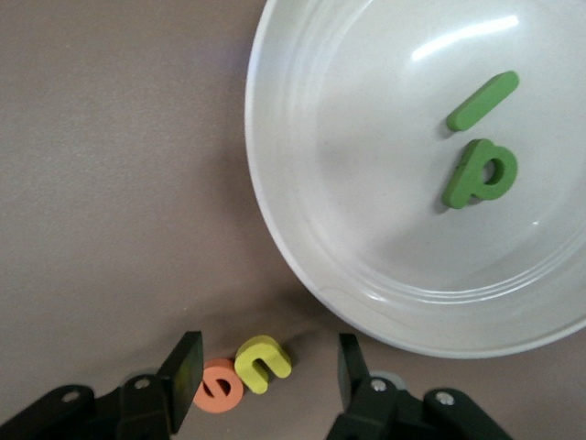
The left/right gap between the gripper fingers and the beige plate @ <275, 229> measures 0.3 cm to the right.
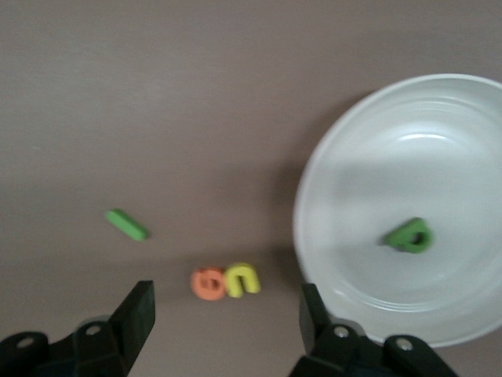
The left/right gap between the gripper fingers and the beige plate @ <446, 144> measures 15.7 cm to the right.
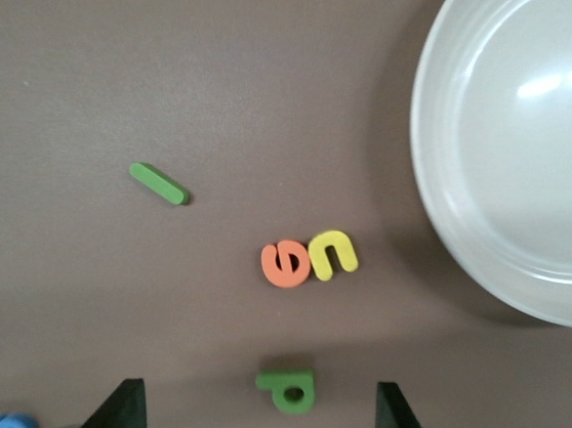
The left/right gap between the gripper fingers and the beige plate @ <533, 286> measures 13.3 cm to the right.
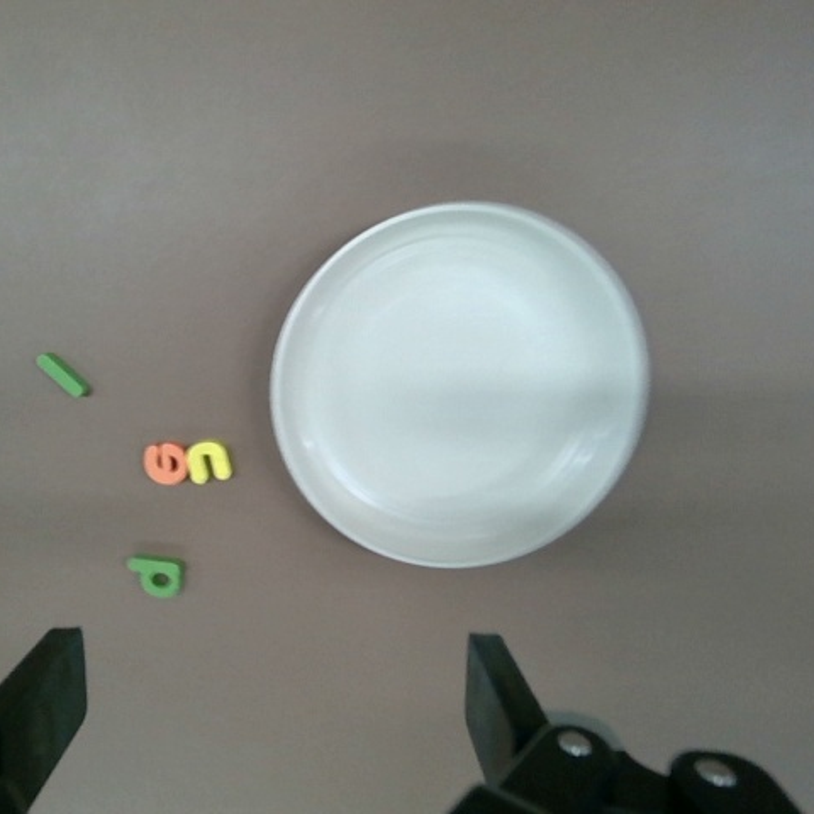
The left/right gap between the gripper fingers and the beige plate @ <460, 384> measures 9.0 cm to the right.
